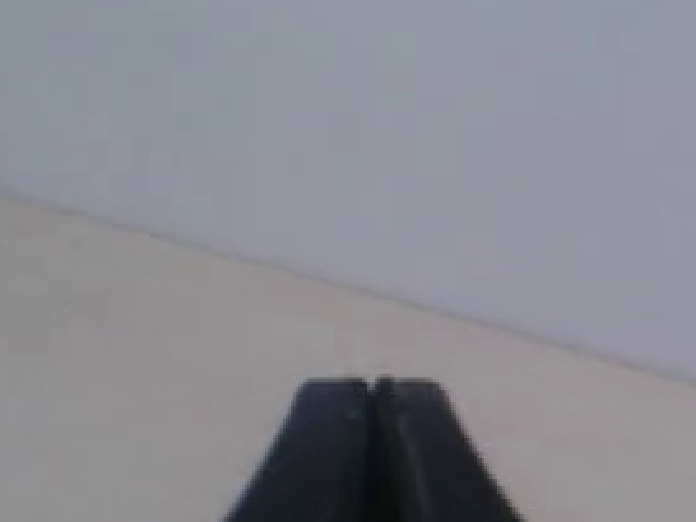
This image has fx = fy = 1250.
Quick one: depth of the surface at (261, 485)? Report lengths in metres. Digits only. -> 0.096
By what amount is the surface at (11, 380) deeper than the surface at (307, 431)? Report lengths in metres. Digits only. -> 0.585
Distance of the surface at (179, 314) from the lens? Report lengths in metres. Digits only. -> 0.772
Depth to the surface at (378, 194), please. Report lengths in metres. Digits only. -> 0.789
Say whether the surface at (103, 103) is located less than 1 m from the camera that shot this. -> Yes
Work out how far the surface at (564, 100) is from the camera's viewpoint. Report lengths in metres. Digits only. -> 0.734
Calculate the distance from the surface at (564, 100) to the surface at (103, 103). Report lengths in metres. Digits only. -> 0.286
